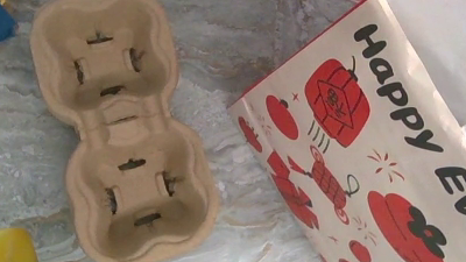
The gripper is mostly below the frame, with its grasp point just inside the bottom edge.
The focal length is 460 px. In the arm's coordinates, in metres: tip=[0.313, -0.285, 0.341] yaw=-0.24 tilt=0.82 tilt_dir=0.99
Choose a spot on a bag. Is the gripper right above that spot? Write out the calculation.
Bag: at (368, 154)
Going straight down, the gripper lands at: (134, 235)
Gap right in the picture ≈ 0.110 m
Gap up in the picture ≈ 0.044 m
Picture right, in the arm's axes = (cos(yaw), sin(yaw)) = (cos(-0.24), sin(-0.24)) = (0.971, -0.238)
Picture up, in the arm's axes = (-sin(yaw), cos(yaw)) = (0.238, 0.971)
Move = gap right × picture right + gap up × picture up = 0.110 × (0.971, -0.238) + 0.044 × (0.238, 0.971) = (0.117, 0.017) m
Goal = tip + move = (0.313, -0.285) + (0.117, 0.017) = (0.430, -0.268) m
Distance to move = √(0.117² + 0.017²) = 0.118 m
Lined up (within 0.02 m)? 0.118 ≥ 0.02, so no
